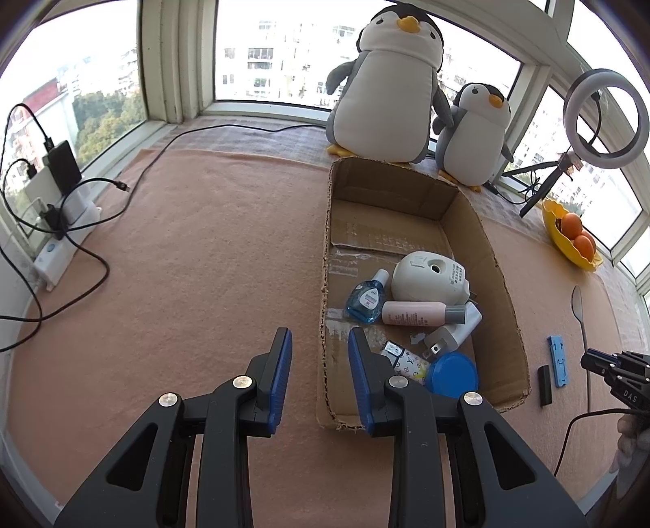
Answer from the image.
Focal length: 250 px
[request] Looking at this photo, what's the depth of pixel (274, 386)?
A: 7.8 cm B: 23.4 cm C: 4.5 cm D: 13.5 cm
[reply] A
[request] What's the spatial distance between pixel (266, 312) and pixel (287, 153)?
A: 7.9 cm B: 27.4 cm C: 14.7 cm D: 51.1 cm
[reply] B
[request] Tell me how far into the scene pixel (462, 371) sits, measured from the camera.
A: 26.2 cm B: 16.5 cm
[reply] B
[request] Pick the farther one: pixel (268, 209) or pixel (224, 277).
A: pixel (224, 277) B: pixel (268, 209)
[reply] B
